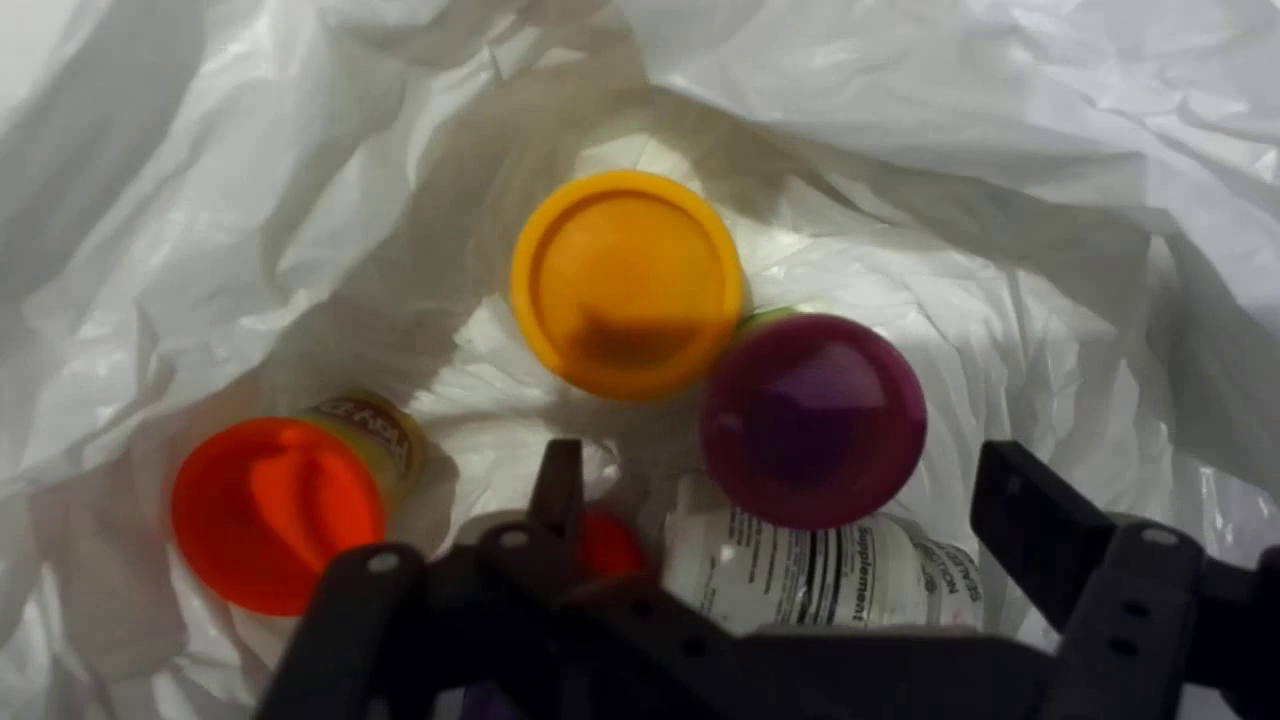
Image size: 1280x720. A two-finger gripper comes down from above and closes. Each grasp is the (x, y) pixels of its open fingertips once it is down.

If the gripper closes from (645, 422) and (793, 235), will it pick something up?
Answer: Yes

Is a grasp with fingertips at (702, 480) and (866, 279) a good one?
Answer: Yes

